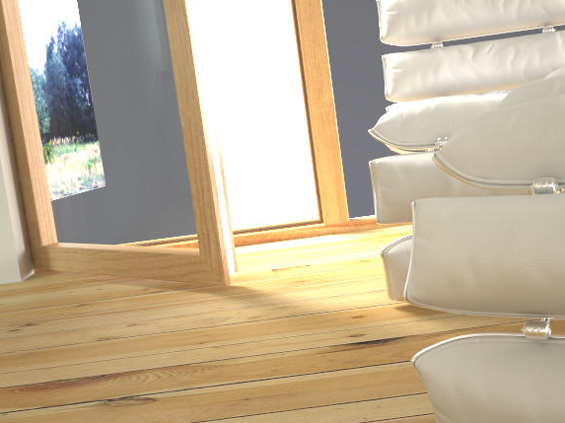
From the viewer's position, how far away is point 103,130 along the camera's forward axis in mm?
2384

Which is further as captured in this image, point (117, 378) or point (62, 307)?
point (62, 307)

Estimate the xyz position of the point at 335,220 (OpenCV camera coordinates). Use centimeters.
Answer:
(17, 3, 276)

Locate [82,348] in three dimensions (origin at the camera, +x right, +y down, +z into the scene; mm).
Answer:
(-398, 272, 1753)

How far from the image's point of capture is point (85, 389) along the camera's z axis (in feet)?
4.83

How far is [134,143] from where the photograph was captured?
2289mm

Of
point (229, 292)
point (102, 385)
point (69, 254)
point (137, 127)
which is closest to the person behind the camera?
point (102, 385)

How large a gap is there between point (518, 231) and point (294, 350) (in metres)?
0.73

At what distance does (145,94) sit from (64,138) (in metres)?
0.43

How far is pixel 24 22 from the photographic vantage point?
258cm

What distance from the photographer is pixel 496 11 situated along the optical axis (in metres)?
2.18

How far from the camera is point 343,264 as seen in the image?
7.36 feet

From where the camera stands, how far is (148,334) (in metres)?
1.79

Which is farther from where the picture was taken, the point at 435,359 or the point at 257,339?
the point at 257,339

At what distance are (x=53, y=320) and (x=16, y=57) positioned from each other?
98 cm

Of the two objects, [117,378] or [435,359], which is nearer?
[435,359]

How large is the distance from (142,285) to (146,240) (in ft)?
0.40

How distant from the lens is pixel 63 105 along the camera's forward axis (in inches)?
98.6

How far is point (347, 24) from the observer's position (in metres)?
2.70

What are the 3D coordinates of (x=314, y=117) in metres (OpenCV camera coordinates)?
(0.10, -0.29, 2.72)

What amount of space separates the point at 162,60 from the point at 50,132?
60 cm

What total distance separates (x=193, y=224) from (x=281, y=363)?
2.52 ft

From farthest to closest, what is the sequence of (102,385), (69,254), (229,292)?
(69,254) > (229,292) > (102,385)
